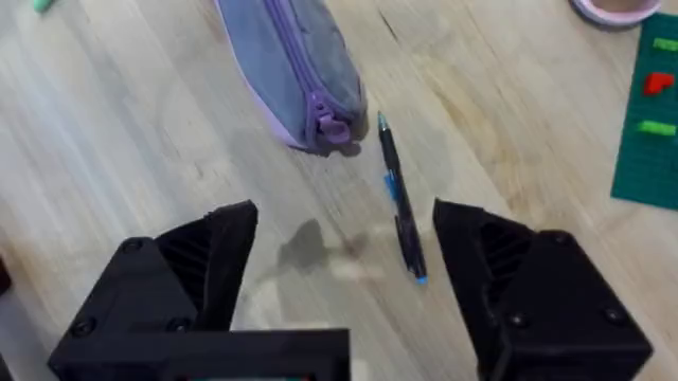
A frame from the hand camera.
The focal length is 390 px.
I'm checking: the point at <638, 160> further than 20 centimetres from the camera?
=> Yes.
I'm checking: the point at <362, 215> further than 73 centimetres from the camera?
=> No.
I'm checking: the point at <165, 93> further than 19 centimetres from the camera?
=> Yes.
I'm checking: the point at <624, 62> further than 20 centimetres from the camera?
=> Yes.
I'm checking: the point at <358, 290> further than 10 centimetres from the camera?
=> Yes.
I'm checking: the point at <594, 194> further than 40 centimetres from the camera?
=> No.
